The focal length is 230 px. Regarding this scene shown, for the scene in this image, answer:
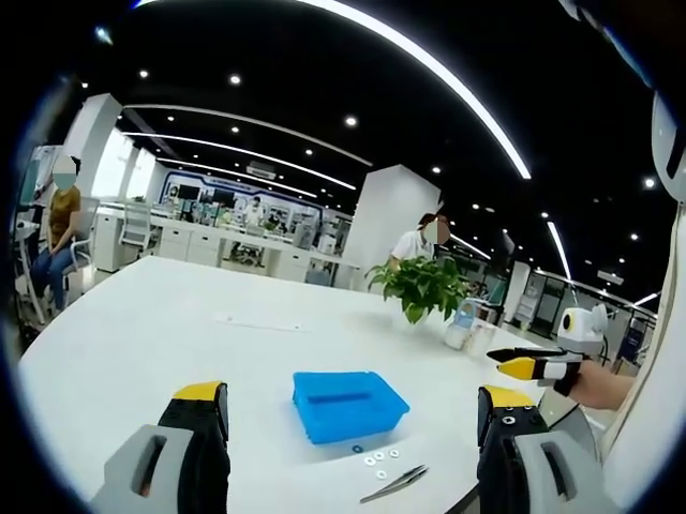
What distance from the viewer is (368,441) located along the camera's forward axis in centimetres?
28.2

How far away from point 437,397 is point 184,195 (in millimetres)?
5414

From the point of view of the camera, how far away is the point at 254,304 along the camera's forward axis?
700 mm

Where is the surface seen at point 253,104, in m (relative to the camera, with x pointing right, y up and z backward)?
(-1.481, 2.496, -2.315)

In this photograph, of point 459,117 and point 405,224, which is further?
point 405,224

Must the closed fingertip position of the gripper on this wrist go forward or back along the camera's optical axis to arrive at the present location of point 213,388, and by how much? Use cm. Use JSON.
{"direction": "back", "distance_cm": 3.0}

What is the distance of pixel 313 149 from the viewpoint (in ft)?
12.330

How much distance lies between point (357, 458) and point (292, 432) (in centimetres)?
10.2

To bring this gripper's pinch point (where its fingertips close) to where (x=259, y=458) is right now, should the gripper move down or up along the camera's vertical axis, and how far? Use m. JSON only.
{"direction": "down", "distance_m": 0.171}

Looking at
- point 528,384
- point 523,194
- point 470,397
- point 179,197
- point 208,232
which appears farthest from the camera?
point 179,197

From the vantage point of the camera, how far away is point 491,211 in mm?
3526

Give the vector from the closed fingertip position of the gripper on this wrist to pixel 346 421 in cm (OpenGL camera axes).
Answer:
(-1.5, -13.7, -14.4)

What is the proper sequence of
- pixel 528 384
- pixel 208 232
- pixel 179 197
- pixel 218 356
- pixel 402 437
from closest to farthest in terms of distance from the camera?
pixel 402 437 → pixel 218 356 → pixel 528 384 → pixel 208 232 → pixel 179 197

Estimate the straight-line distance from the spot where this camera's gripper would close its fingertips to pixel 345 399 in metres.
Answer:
0.309

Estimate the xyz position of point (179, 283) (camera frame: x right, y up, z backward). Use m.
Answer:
(-0.616, -0.024, -0.615)

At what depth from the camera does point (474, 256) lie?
4852 millimetres

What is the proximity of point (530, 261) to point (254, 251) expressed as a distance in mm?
6457

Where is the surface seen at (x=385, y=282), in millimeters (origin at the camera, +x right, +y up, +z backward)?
(120, -24, -909)

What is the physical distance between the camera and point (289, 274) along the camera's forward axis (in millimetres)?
2739

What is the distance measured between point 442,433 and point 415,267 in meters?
0.609

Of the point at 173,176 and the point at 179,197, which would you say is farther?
the point at 173,176

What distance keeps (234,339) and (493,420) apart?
0.519 m

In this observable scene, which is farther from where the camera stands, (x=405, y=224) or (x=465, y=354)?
(x=405, y=224)

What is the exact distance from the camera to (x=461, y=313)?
0.807 metres

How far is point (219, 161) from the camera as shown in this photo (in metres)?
4.560

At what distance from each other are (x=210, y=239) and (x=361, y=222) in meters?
2.219

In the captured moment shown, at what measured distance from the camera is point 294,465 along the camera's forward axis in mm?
204
